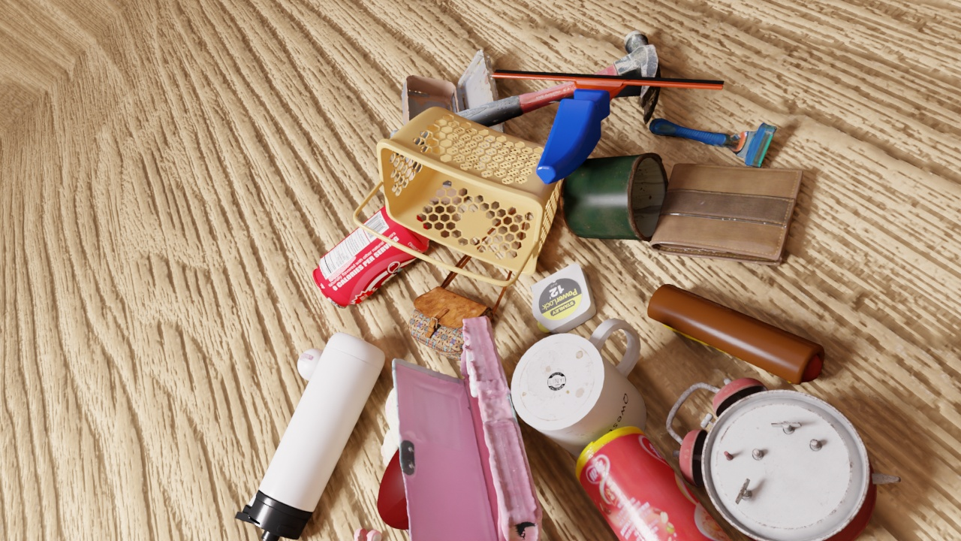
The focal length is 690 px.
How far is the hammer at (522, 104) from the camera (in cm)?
80.5
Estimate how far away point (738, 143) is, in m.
0.70
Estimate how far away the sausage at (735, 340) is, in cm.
58.2
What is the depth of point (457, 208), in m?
0.66
